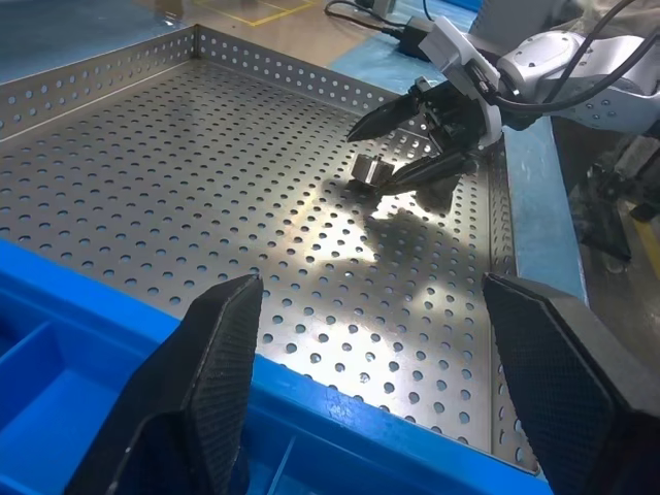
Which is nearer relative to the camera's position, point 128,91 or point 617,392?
point 617,392

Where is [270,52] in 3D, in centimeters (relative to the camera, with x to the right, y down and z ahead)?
(-7.3, -25.0, 51.0)

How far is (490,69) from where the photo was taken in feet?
1.007

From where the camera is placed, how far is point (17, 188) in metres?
0.280

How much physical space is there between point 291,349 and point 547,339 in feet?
0.565

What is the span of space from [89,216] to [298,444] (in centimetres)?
21.6

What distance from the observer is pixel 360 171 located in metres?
0.375

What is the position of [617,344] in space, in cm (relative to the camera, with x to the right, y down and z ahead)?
(5.0, 1.7, 6.9)

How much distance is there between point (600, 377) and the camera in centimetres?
6.3

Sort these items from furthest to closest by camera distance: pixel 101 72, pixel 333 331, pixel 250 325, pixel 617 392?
pixel 101 72 → pixel 333 331 → pixel 250 325 → pixel 617 392

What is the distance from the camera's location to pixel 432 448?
142 mm

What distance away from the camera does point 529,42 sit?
0.354m

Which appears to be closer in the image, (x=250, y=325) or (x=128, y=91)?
(x=250, y=325)

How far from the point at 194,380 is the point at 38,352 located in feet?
0.476

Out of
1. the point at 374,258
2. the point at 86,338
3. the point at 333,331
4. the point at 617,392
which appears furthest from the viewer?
the point at 374,258

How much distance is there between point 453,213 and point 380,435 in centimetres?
26.8

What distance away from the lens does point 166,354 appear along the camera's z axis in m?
0.070

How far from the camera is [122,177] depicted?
31.3 cm

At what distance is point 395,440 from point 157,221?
0.725ft

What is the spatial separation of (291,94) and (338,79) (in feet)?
0.204

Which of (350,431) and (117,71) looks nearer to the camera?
(350,431)

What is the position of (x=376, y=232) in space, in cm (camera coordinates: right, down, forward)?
(3.9, -1.3, 32.8)

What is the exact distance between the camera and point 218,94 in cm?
46.6
